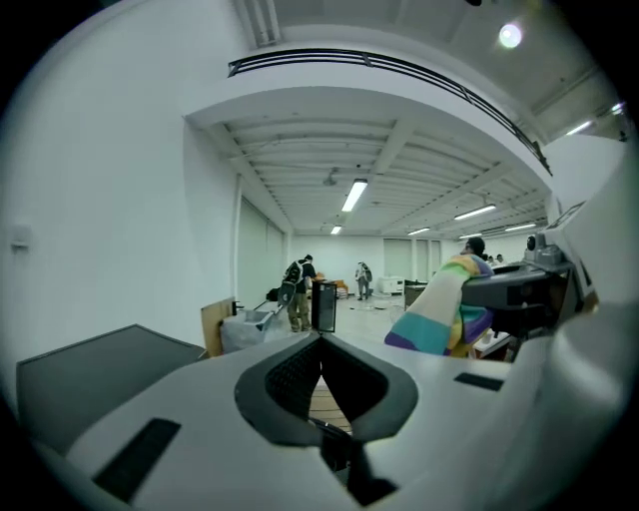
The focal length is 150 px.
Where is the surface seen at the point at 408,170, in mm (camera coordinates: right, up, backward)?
(1404, 1337, -1867)

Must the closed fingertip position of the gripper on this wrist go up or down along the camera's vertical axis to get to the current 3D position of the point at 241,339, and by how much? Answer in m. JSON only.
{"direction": "down", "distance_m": 0.775}

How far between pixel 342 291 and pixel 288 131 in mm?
4903

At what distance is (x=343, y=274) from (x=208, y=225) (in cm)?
460.2

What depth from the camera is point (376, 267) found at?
521.7 centimetres

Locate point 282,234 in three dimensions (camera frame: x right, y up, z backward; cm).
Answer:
(-117.5, 85.7, -514.3)

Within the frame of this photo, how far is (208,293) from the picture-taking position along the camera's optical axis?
1.282 m

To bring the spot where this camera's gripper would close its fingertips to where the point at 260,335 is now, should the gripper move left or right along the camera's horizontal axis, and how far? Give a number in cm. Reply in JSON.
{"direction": "left", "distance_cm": 55.2}

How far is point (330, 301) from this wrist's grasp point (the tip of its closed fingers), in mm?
2867

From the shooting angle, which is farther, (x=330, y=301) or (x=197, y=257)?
(x=330, y=301)

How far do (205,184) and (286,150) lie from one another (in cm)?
104.8

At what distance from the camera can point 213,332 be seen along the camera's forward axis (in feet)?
4.103

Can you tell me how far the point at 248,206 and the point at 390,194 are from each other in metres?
2.756

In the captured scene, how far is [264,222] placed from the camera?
3.320 meters

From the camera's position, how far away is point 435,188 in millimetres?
2231

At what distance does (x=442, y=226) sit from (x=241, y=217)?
18.984 ft

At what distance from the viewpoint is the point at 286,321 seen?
128.67 inches

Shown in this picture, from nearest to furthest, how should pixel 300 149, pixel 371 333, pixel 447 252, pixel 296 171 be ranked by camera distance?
pixel 300 149
pixel 296 171
pixel 371 333
pixel 447 252

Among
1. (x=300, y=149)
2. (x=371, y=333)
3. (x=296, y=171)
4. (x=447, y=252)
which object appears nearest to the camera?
(x=300, y=149)

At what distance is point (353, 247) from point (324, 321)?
324.2 cm

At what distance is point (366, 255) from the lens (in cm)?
528.3

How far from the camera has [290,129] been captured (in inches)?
50.81

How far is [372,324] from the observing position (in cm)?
305.2

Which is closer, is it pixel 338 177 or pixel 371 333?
pixel 338 177

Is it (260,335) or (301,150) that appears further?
(301,150)

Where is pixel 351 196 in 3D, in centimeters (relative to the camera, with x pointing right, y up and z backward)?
(58.0, 100.3, -227.3)

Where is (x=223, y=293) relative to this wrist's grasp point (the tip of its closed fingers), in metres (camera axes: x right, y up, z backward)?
(-1.069, -0.354, -1.438)
